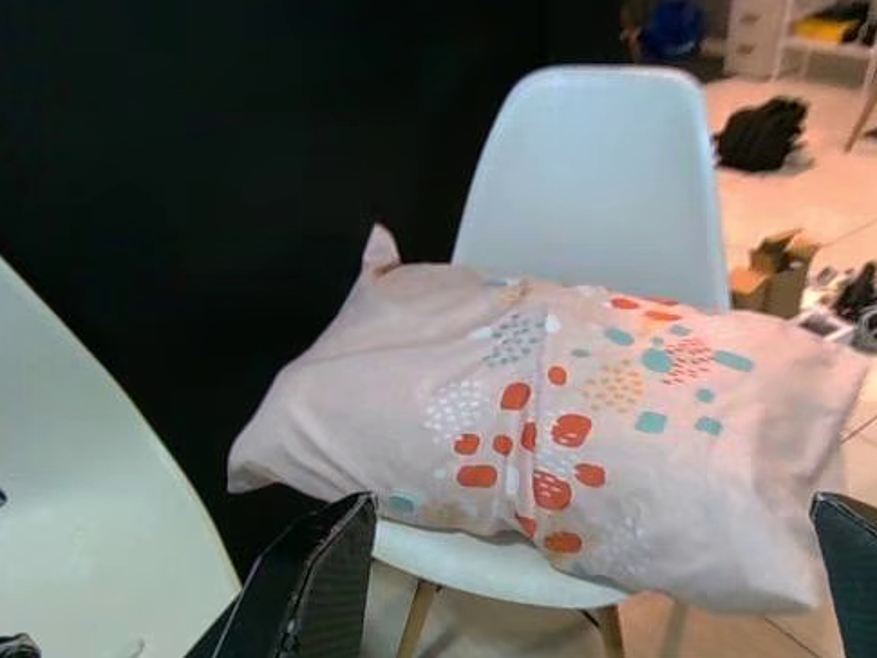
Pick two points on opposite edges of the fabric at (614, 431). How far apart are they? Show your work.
Physical size ≈ 49.9 cm
Endpoints: (303, 355), (816, 481)
Apparent size = √((816 − 303)² + (481 − 355)²) = 528 px
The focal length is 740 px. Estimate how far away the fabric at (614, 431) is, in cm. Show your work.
Distance from the camera = focal length × physical size / apparent size = 740 × 49.9 / 528 = 69.9 cm
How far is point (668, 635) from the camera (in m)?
1.121
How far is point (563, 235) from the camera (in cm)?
91.1
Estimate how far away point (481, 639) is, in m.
1.109
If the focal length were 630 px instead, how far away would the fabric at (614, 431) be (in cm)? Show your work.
Distance from the camera = focal length × physical size / apparent size = 630 × 49.9 / 528 = 59.5 cm
